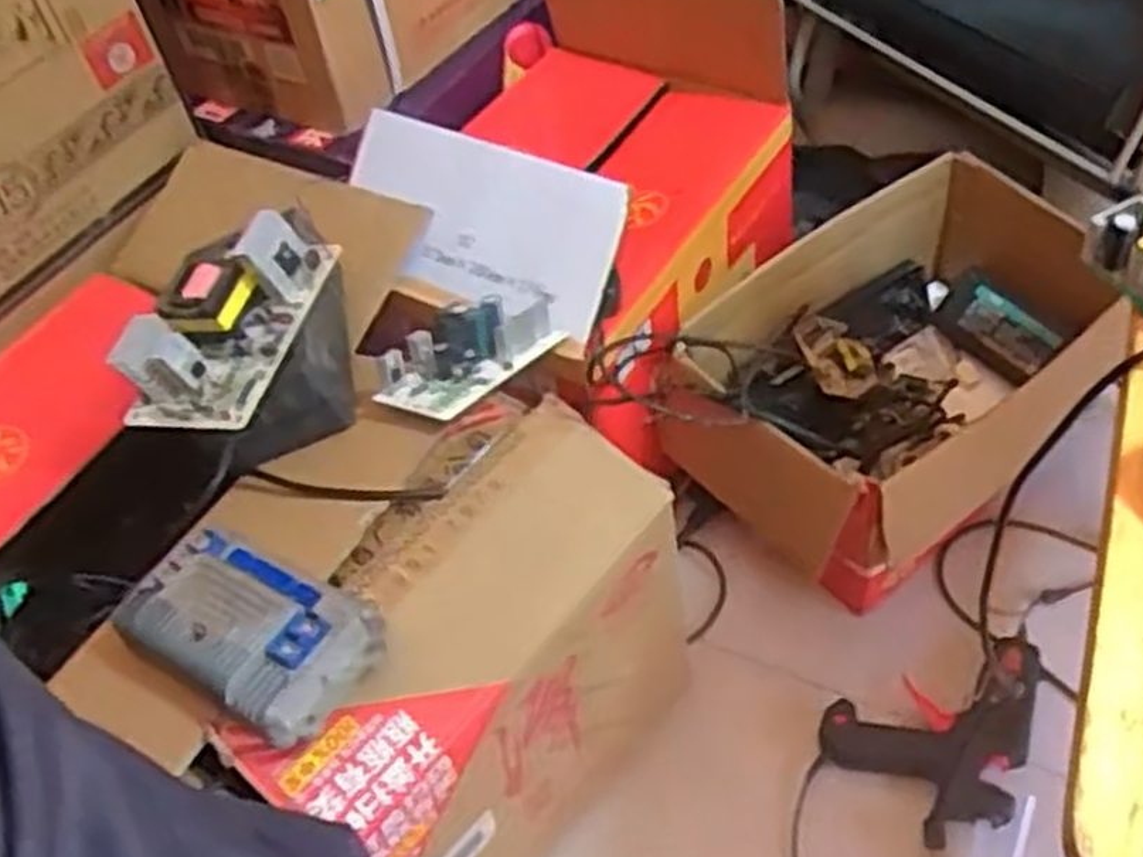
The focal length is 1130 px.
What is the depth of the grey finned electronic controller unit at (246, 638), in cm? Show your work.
Edges: (158, 565), (348, 698)
Real size ≈ 14.1 cm
Size in the image = √((348 − 158)² + (698 − 565)²) = 232 px
Distance from the camera = focal length × real size ÷ size in the image = 1130 × 14.1 ÷ 232 = 68.7 cm
